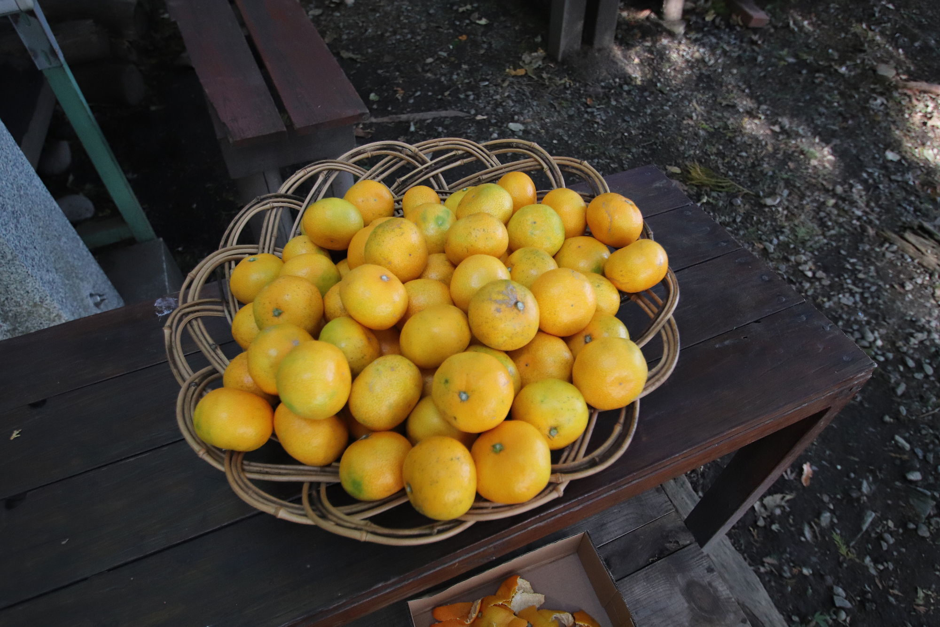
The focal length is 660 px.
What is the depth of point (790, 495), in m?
0.929
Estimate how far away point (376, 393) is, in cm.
49.1
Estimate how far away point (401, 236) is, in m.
0.567
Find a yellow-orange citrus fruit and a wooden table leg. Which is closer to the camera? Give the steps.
Yellow-orange citrus fruit: at (511, 462), depth ~ 45.5 cm
Wooden table leg: at (756, 472), depth ~ 73.7 cm
Compare the depths: 45.5 < 73.7
Closer: yellow-orange citrus fruit
